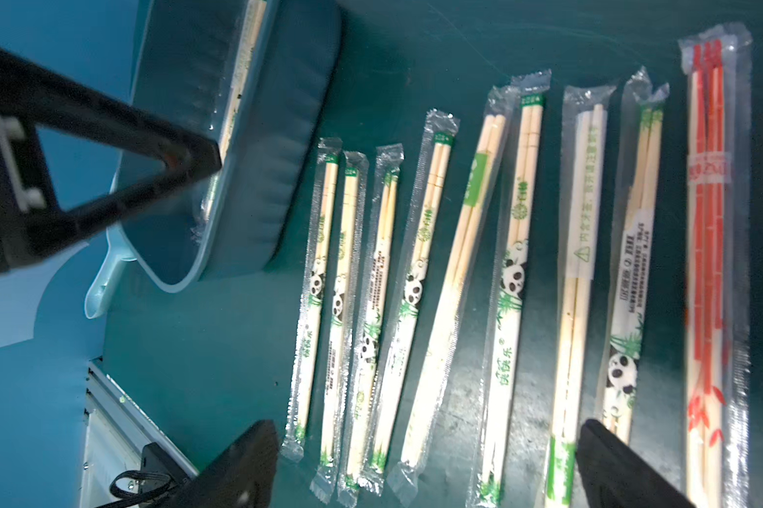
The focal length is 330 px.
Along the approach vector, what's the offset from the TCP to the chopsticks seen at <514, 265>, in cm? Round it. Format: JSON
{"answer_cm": 9}
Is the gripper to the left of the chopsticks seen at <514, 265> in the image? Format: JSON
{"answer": true}
